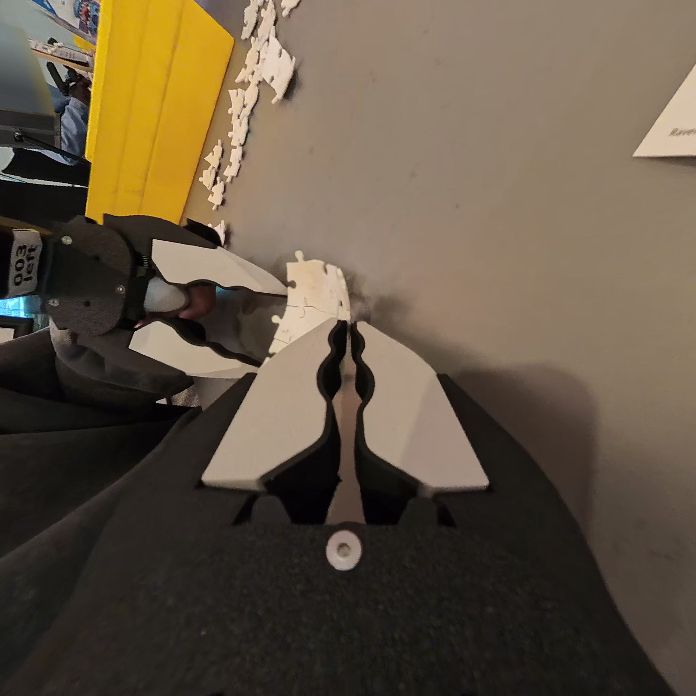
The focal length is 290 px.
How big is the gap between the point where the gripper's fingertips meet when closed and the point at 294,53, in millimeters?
243

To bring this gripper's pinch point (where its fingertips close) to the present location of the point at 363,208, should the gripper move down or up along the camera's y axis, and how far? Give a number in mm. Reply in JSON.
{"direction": "up", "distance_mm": 70}

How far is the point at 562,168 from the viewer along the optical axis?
101mm

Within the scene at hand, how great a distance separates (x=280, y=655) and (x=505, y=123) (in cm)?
16.7

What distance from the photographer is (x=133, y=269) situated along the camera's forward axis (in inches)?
7.57

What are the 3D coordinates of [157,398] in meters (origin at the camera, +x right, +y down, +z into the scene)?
(-0.248, 0.066, 0.381)

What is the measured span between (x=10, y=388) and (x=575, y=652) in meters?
0.487

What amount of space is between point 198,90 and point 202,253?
280 mm

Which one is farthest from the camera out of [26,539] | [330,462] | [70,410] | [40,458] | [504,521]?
[70,410]

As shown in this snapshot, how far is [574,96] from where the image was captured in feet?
0.327

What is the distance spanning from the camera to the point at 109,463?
0.968ft

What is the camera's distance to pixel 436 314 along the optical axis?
0.431 ft

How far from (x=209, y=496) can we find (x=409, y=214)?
142 millimetres

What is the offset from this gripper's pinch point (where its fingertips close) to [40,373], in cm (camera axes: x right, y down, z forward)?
(-35.4, 4.0, 19.4)

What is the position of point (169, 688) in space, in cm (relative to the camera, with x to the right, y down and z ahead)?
(-2.2, 4.2, 3.6)

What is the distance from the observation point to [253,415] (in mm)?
79

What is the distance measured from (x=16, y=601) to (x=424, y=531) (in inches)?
11.68

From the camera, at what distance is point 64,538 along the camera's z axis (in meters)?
0.214

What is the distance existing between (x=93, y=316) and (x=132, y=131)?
273 mm

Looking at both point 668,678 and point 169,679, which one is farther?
point 668,678

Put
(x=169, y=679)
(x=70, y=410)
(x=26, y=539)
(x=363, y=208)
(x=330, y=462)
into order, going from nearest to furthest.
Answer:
(x=169, y=679), (x=330, y=462), (x=363, y=208), (x=26, y=539), (x=70, y=410)

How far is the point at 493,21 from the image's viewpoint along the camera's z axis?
0.396ft

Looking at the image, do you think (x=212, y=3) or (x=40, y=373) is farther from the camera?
(x=212, y=3)

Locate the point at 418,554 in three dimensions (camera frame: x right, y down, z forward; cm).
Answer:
(1.2, 3.4, 4.9)

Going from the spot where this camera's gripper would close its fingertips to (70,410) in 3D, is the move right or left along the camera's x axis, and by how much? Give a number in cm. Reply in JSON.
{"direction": "left", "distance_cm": 30.8}

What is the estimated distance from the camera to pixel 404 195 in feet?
0.486

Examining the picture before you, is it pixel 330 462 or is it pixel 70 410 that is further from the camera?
pixel 70 410
